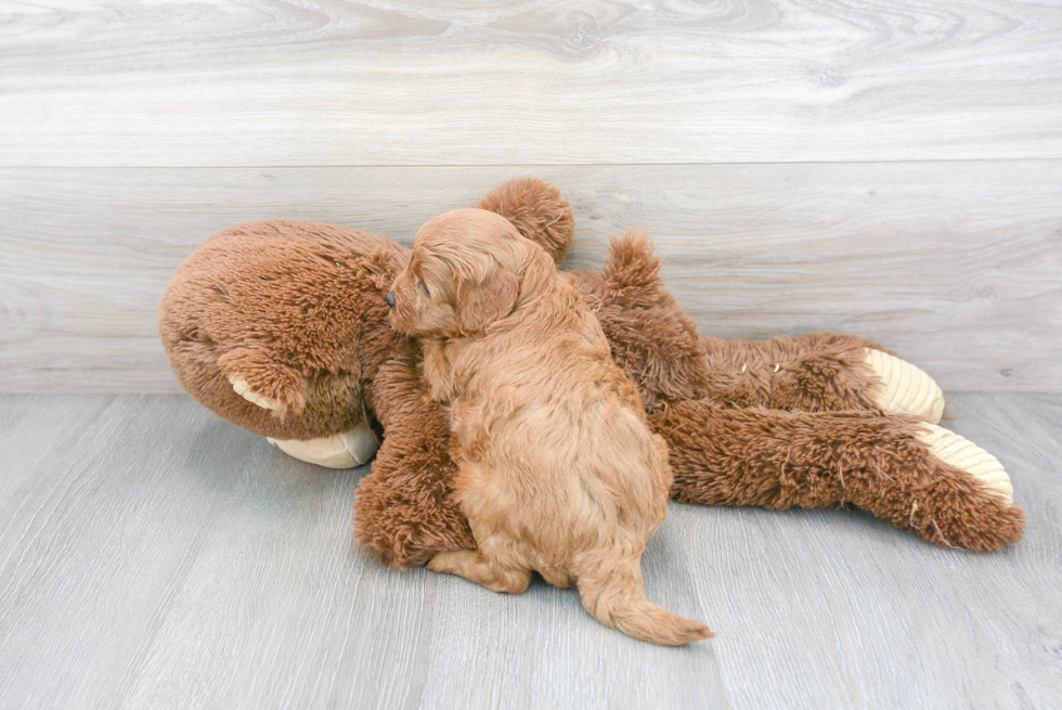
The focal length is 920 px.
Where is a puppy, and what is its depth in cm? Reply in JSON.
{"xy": [536, 424], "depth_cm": 55.7}
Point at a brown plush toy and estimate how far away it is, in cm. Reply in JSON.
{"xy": [698, 394], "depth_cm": 70.7}
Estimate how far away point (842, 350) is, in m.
0.723
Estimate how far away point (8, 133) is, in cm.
73.4
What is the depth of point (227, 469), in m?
0.730
